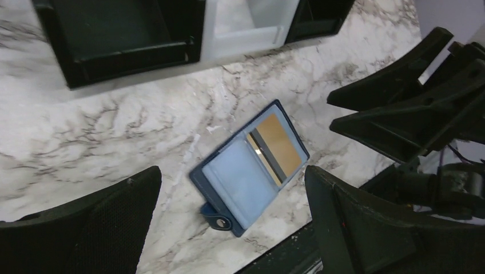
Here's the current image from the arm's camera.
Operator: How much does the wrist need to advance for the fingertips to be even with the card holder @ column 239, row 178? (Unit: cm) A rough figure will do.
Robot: 7 cm
